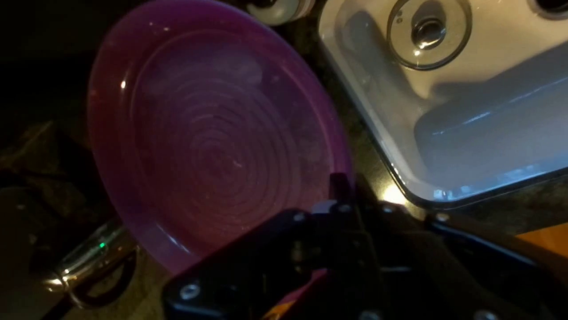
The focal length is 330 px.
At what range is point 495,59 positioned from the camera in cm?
62.9

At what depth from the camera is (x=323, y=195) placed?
0.686ft

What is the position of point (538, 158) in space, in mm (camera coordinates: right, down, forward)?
(418, -3, 541)

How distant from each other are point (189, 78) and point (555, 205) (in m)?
0.590

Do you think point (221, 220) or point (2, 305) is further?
point (2, 305)

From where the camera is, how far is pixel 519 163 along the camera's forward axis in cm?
55.4

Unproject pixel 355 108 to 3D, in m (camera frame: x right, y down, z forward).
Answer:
(0.117, -0.090, 0.553)

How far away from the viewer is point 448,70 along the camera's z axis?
2.164 ft

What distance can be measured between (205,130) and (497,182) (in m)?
0.509

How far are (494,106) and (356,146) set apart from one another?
0.312m

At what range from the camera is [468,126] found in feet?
2.189

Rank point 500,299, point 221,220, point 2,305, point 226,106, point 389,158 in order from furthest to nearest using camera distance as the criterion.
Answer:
point 2,305
point 389,158
point 221,220
point 226,106
point 500,299

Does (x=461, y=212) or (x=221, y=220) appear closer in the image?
(x=221, y=220)

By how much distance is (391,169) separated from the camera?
22.09 inches

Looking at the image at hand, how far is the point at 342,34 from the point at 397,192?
307 millimetres

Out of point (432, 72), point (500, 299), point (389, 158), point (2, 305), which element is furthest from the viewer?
point (2, 305)

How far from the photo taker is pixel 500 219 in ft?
1.809

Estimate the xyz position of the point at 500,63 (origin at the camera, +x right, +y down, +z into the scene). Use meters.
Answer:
(0.413, -0.187, 0.629)

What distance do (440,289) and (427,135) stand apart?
2.242 ft

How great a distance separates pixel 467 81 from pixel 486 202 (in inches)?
10.03

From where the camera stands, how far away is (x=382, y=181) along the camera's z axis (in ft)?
1.896

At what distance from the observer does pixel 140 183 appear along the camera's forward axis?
0.878 ft

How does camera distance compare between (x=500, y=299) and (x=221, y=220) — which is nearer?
(x=500, y=299)
